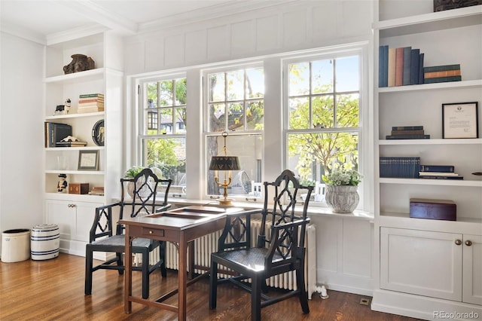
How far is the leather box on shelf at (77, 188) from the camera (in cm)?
434.4
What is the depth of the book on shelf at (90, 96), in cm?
423.8
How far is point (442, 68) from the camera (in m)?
2.567
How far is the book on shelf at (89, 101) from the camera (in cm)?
422.3
